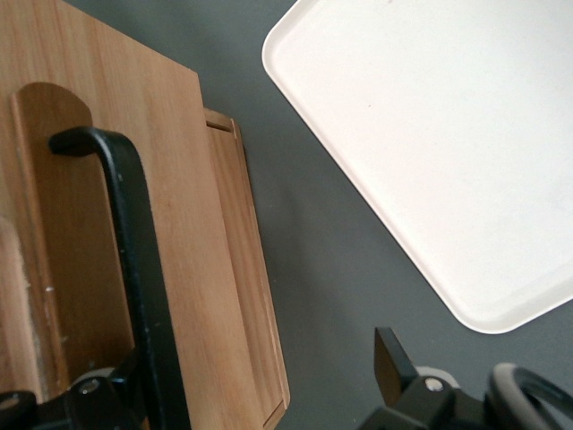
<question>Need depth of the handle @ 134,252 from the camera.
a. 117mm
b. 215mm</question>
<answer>a.</answer>
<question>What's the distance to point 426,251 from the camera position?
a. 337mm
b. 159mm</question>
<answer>a.</answer>
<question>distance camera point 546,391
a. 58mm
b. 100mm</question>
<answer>b.</answer>
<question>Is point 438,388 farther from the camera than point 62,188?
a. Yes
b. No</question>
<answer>b.</answer>
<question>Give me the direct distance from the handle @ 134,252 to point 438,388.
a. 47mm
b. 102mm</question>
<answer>b.</answer>
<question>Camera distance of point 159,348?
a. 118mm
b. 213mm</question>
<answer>a.</answer>
